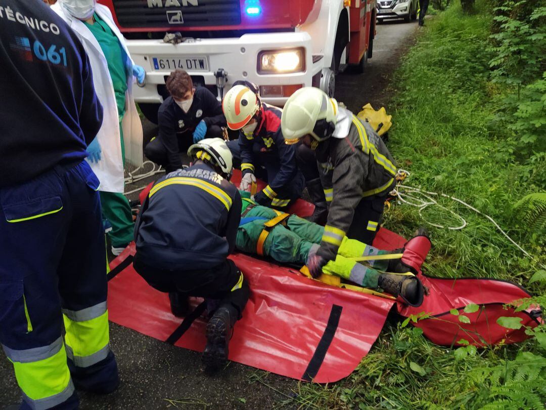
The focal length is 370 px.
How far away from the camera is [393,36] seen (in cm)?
1178

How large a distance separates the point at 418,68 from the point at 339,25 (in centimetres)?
318

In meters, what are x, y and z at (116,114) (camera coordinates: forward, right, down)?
(2.60, -1.10, -0.63)

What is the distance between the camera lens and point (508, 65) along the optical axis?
5051mm

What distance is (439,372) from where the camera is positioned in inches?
78.9

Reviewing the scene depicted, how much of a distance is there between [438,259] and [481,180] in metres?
1.27

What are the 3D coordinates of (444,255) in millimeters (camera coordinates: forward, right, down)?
(2883, 1326, 390)

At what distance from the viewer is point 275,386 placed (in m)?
2.06

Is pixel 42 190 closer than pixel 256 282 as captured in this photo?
Yes

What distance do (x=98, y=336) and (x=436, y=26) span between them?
12.6 metres

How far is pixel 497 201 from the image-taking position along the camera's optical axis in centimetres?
327

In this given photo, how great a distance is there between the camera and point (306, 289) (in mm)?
2443

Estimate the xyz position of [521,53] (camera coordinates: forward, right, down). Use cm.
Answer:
(487, 325, -198)

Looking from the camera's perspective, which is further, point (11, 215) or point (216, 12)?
point (216, 12)

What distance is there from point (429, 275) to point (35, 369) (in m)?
2.33

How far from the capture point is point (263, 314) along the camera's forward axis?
245cm

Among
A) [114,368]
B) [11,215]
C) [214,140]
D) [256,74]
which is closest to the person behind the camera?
[11,215]

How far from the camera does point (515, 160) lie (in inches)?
159

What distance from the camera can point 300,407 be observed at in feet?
6.31

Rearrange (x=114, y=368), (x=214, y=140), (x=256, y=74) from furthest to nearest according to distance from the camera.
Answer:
(x=256, y=74), (x=214, y=140), (x=114, y=368)

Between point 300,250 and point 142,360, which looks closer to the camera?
point 142,360

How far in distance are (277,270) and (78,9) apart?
214cm

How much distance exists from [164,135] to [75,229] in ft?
7.87
